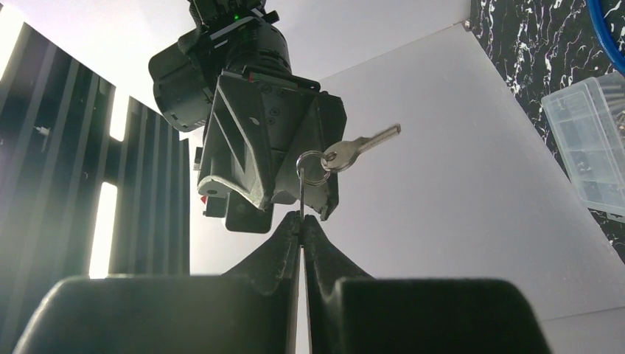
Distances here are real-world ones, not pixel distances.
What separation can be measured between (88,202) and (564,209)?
2.227 m

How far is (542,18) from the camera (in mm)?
544

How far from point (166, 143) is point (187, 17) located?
214.6 cm

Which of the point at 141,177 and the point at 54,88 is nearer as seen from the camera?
the point at 54,88

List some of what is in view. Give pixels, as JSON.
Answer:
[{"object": "key ring", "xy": [313, 168]}]

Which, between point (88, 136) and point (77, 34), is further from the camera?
point (88, 136)

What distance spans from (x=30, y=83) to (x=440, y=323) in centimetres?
246.4

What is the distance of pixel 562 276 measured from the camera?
610 mm

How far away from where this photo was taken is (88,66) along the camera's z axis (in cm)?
80.0

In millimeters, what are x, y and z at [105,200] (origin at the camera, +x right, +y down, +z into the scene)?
(-1278, 133, 2003)

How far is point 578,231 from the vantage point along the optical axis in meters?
0.627

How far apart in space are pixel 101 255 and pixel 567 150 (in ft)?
7.144

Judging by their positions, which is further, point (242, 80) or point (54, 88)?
point (54, 88)

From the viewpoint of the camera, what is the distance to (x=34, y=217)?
1.611 m

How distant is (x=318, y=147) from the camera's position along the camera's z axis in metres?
0.187

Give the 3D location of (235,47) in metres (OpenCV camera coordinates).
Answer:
(-0.058, -0.107, 0.257)

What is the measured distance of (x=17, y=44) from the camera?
5.969ft

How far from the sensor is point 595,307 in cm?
57.5
